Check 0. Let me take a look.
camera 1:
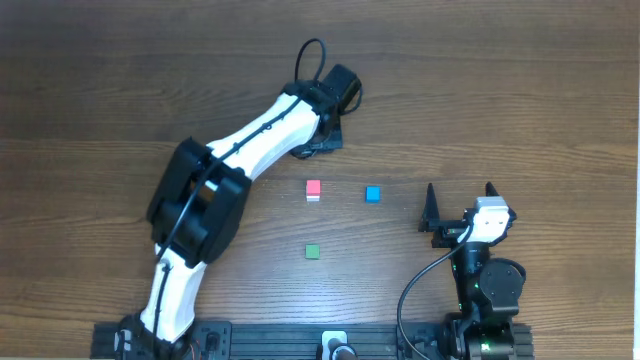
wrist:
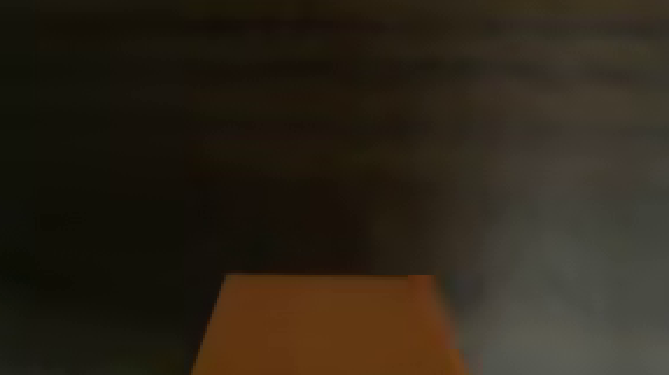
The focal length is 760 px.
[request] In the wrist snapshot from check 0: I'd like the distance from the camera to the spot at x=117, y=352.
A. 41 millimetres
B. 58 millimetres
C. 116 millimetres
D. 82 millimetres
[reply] C.
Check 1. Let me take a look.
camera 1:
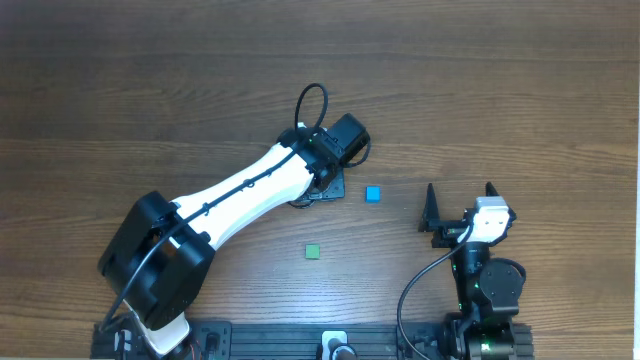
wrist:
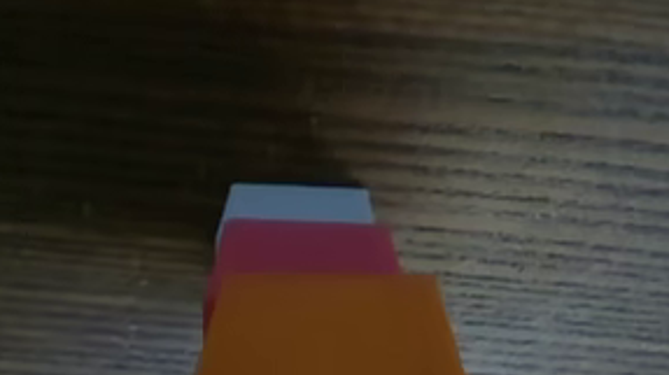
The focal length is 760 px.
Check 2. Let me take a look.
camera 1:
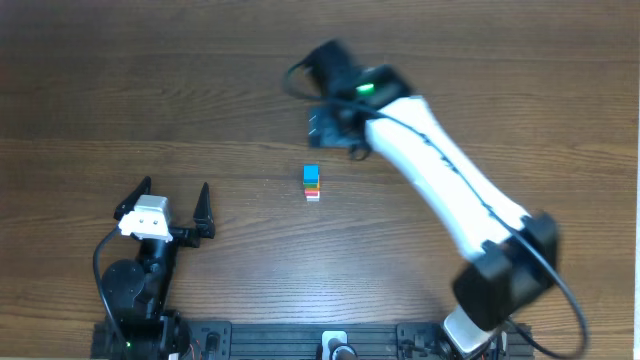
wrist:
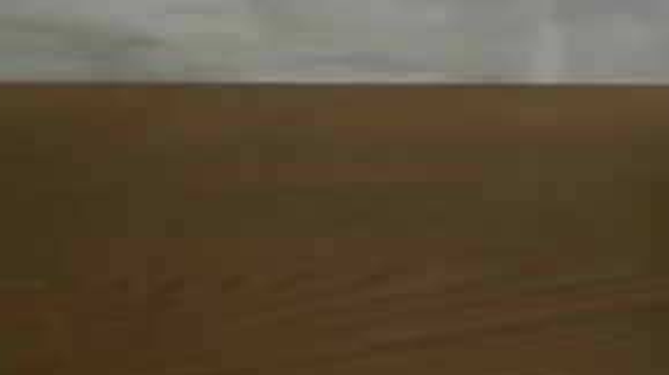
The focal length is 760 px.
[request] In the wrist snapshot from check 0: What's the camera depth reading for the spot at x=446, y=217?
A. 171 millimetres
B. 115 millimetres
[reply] B.
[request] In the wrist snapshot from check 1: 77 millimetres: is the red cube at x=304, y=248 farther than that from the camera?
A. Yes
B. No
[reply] A.
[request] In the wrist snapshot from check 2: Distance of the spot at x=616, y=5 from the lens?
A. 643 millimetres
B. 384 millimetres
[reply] A.
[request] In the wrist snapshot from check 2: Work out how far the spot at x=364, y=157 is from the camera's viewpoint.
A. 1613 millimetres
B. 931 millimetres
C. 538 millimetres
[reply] C.
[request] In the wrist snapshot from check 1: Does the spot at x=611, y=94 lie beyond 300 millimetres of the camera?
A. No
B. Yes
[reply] A.
